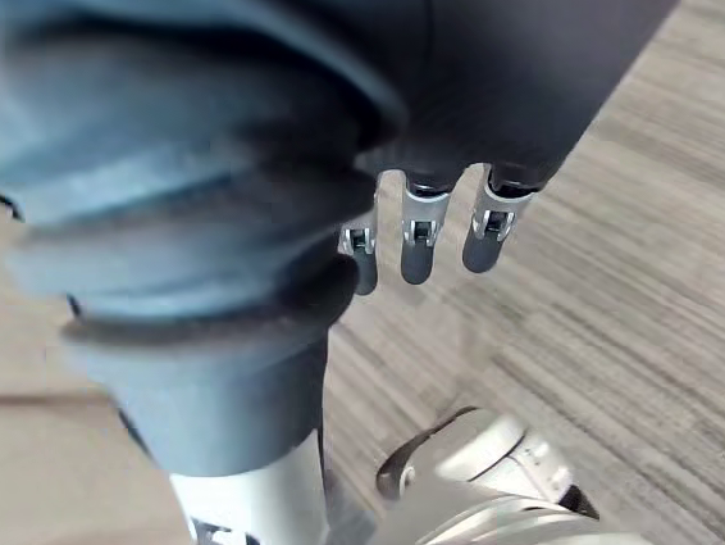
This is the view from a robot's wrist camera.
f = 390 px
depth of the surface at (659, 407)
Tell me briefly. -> The camera depth at the surface at (659, 407) is 43.2 centimetres.
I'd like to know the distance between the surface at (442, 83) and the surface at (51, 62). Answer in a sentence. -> distance from the surface at (442, 83) to the surface at (51, 62) is roughly 5.0 centimetres
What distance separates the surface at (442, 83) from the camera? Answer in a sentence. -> The range from the camera to the surface at (442, 83) is 6.2 centimetres.
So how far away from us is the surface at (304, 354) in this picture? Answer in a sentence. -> From the lens, the surface at (304, 354) is about 6.4 centimetres away.
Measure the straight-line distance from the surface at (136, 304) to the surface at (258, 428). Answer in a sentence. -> Between the surface at (136, 304) and the surface at (258, 428), the distance is 2.7 centimetres.
